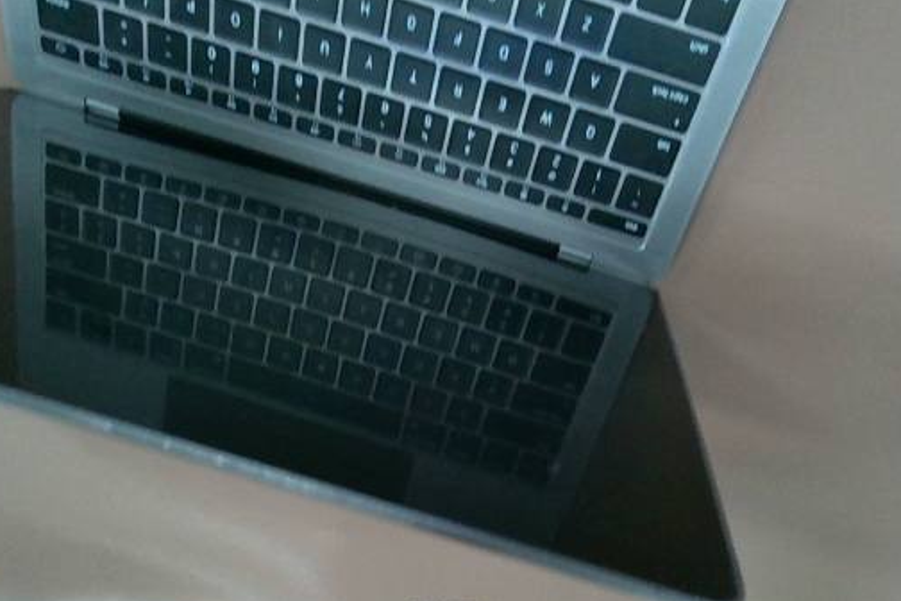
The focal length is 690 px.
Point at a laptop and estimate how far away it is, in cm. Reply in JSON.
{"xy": [353, 217], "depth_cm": 29.4}
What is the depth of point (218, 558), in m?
0.458
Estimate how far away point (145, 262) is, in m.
0.223
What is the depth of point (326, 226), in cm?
28.0
